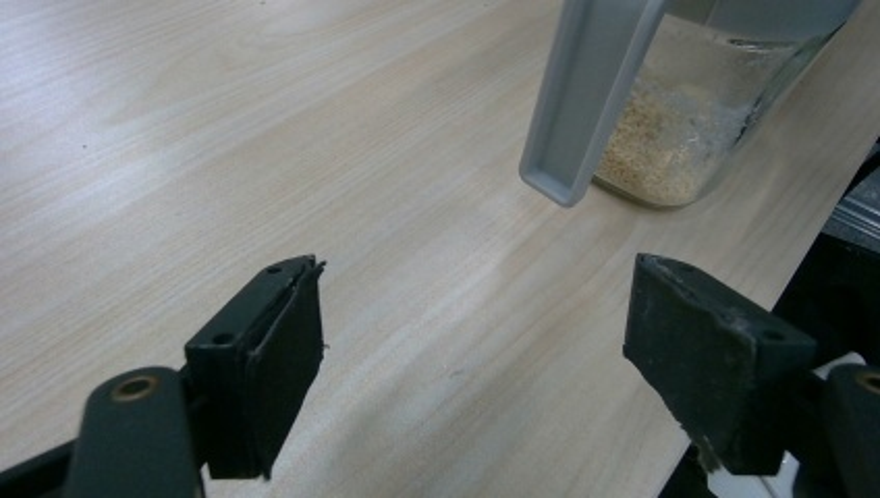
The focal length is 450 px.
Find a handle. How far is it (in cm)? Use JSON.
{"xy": [607, 30], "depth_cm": 10.6}
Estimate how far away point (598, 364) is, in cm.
13.7
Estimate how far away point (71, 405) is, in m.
0.126
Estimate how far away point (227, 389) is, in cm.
6.4
